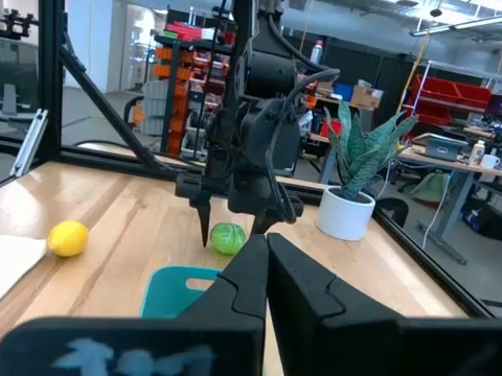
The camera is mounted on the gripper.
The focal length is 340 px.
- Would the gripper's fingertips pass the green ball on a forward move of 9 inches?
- No.
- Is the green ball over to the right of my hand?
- No.
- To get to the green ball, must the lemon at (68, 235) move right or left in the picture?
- Right.
